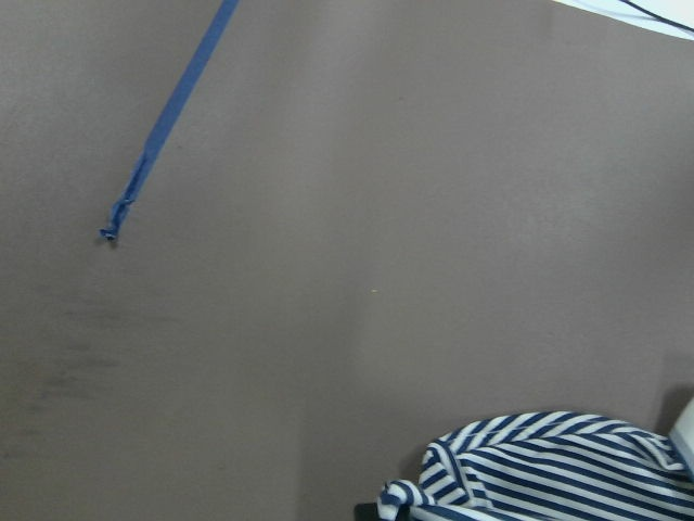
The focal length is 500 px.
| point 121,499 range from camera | 0.215 m. |
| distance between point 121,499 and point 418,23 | 0.312 m. |
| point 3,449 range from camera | 0.217 m. |
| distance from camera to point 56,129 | 0.275 m. |
